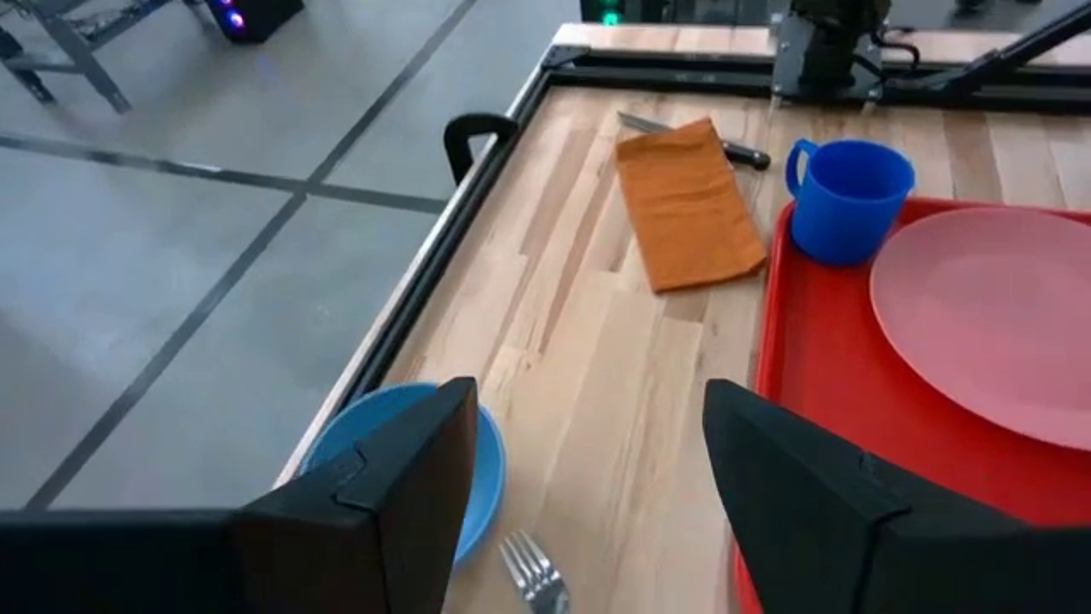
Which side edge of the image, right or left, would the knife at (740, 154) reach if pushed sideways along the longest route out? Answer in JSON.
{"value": "left"}
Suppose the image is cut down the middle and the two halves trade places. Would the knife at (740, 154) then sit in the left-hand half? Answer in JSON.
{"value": "yes"}
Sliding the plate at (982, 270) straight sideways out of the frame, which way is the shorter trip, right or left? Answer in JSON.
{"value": "right"}
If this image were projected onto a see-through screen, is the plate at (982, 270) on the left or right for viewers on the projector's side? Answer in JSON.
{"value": "right"}
